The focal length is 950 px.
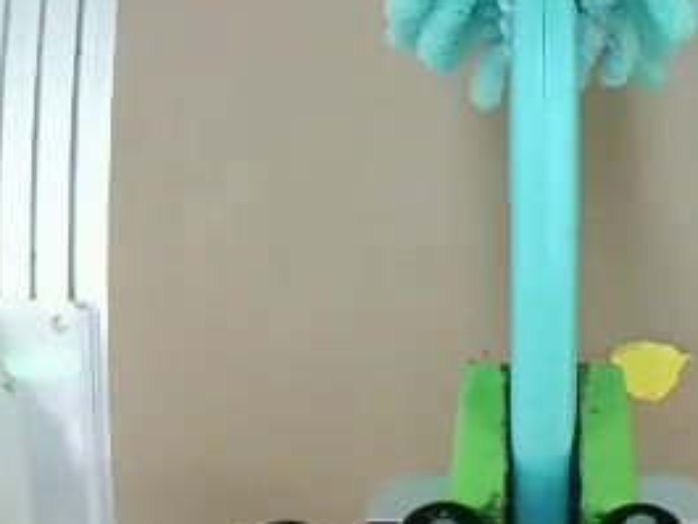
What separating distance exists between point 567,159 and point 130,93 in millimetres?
349

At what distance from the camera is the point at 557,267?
12.4 centimetres

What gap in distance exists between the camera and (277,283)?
424 millimetres

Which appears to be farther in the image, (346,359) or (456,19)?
(346,359)

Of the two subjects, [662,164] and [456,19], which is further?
[662,164]

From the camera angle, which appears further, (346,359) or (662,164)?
(346,359)

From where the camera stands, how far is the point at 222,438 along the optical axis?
43.2cm

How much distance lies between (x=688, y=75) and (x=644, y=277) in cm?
8.9

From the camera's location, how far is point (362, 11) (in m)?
0.413

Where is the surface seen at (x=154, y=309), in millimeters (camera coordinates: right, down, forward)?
(-91, 23, 439)

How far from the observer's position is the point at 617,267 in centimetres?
38.8

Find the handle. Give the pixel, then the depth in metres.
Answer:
[538,251], 0.124 metres

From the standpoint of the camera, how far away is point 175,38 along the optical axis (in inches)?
17.11

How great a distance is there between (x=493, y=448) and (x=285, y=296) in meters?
0.304

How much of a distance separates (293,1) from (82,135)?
236 mm

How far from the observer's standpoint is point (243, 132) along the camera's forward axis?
427mm

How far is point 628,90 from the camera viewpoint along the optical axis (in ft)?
1.265

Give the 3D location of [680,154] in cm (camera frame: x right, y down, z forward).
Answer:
(13.9, -4.4, 38.1)
